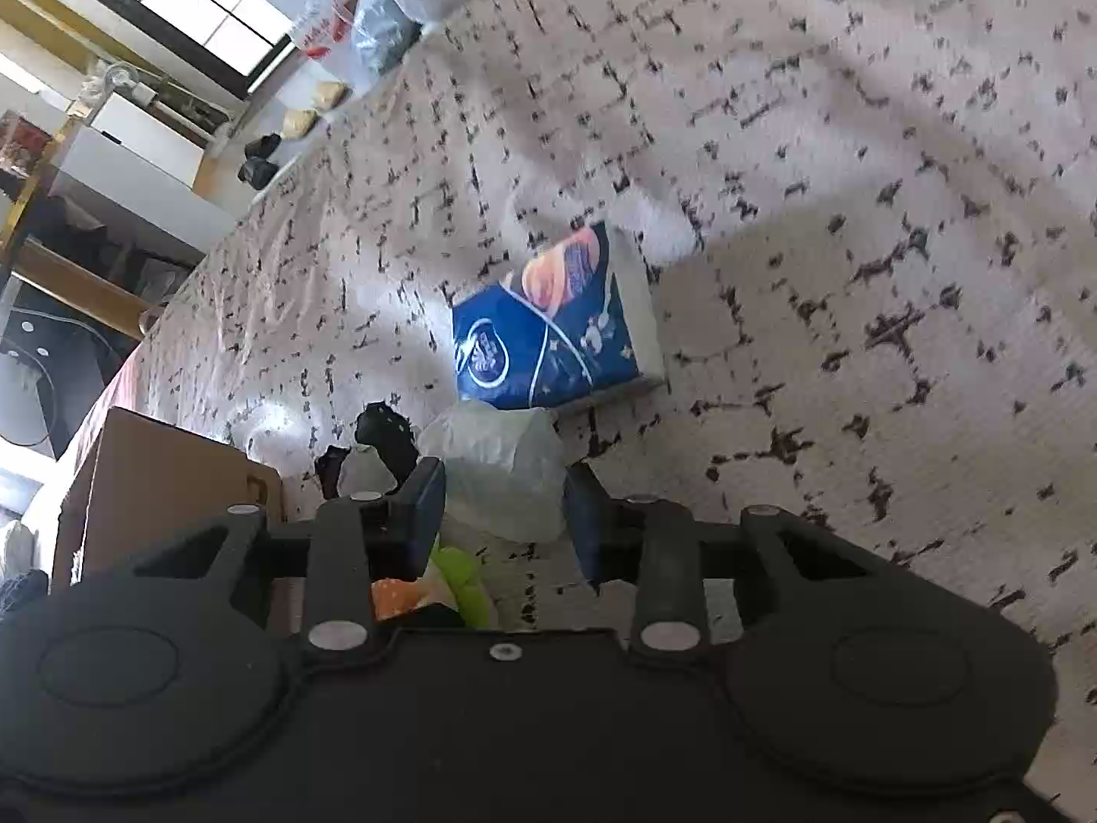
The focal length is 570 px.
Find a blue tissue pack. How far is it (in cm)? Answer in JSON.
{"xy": [563, 334], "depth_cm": 17.0}
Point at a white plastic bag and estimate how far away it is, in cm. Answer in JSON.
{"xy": [504, 461], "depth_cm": 13.4}
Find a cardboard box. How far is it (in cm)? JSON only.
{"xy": [149, 481], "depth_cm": 20.8}
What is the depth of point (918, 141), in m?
0.143
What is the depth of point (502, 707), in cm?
4.7
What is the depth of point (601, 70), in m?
0.258
